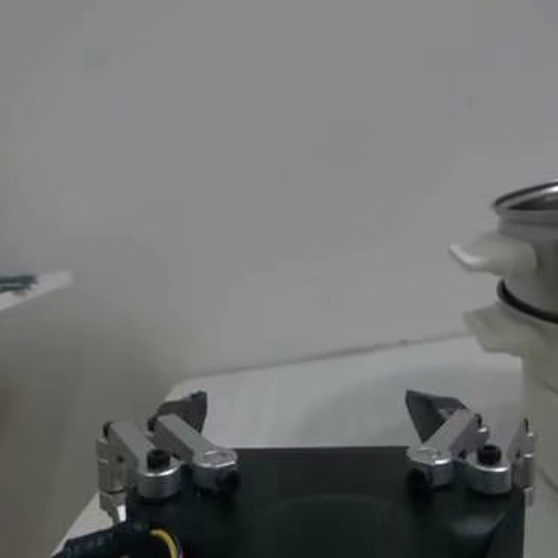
<question>What width must the gripper clear to close on the white handle at (498, 255)? Round it. Tell me briefly.</question>
<answer>It's about 6 cm across.</answer>
<question>How far is the white handle at (498, 255) from me, looking through this camera? Round it. Tell me briefly.</question>
<answer>It's about 34 cm away.</answer>
